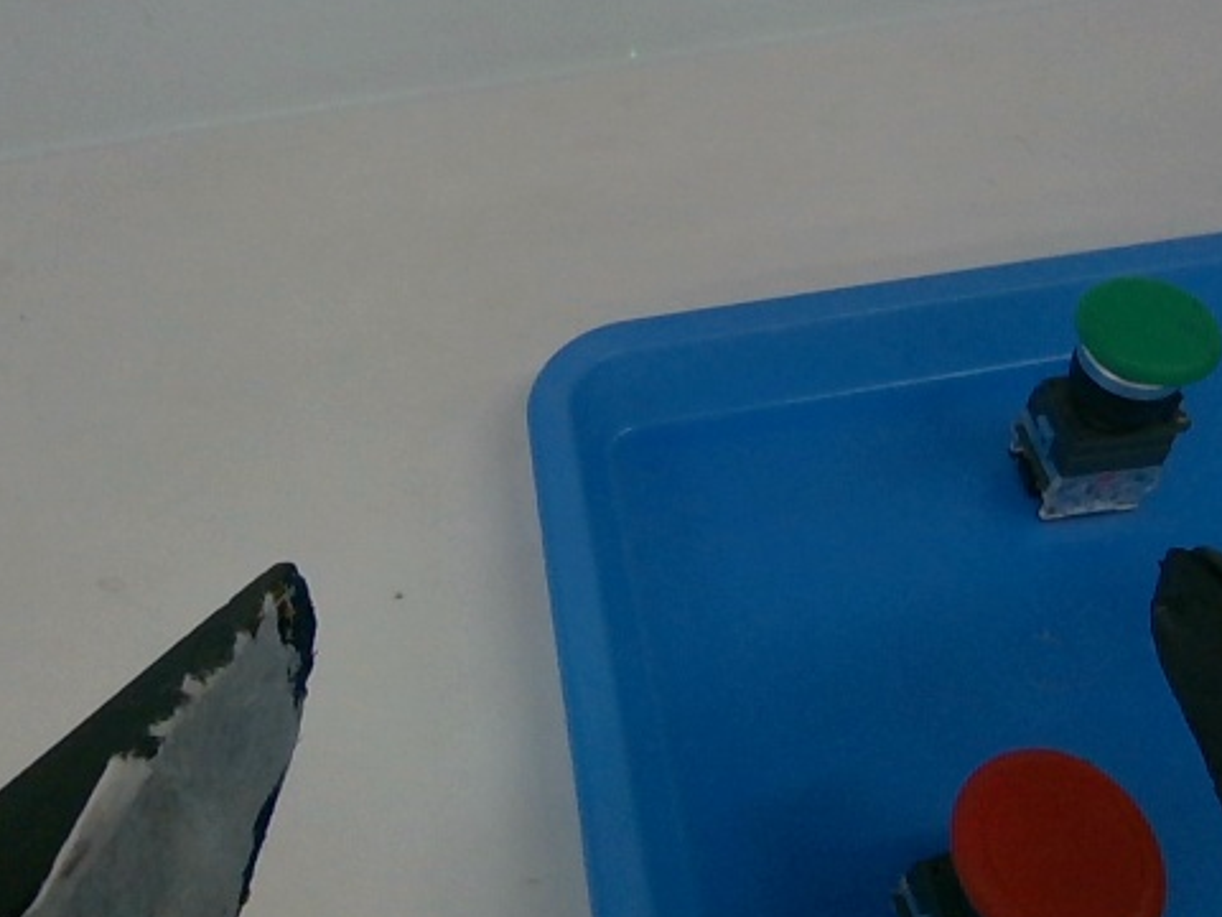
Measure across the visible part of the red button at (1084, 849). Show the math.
Physical span ≈ 3.8 cm
Edge pixels: (950, 849), (1159, 849)
Apparent span = 1159 - 950 = 209 px
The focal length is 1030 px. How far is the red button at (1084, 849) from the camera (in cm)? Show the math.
Depth = focal length × physical span / apparent span = 1030 × 3.8 / 209 = 18.7 cm
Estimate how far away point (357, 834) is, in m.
0.267
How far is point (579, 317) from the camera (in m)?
0.395
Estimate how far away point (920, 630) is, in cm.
29.9
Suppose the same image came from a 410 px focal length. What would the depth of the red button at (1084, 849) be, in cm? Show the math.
Depth = focal length × physical span / apparent span = 410 × 3.8 / 209 = 7.5 cm
